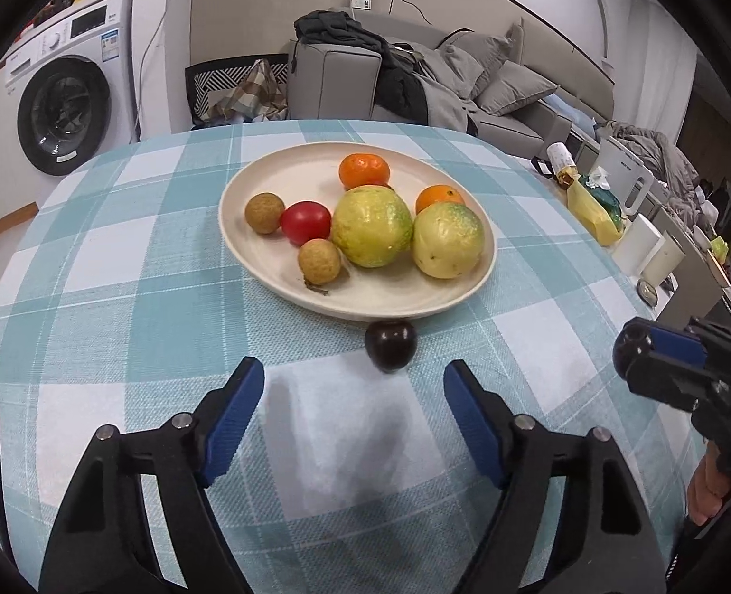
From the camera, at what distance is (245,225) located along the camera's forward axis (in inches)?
8.59

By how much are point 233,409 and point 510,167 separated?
0.55m

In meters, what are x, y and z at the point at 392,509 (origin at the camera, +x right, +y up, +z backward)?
(0.015, -0.112, -0.123)

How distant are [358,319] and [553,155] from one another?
91.4 centimetres

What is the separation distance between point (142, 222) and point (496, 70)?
175.0cm

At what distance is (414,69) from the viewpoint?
3.239 feet

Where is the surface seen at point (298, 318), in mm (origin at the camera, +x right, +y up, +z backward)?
(-44, -14, -188)

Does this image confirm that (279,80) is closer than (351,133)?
No

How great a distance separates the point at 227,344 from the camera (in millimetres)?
165

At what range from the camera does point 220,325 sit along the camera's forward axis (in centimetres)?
17.1

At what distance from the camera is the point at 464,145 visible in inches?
18.24

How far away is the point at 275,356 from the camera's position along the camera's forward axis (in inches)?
6.59

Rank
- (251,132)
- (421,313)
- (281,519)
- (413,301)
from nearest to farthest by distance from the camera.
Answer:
(281,519), (421,313), (413,301), (251,132)

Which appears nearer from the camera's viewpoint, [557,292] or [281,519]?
[281,519]

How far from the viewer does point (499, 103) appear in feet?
3.96

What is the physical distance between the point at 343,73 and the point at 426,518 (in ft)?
3.65

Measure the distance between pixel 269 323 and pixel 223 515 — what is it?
0.12 m

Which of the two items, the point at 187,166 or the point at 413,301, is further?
the point at 187,166

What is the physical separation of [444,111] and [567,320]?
110.3 centimetres

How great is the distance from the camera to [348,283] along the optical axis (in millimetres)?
208

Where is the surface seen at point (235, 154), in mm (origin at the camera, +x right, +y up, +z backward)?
(-163, 179, -310)

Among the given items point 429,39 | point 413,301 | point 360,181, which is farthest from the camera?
point 429,39

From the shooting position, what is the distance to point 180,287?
0.18 meters
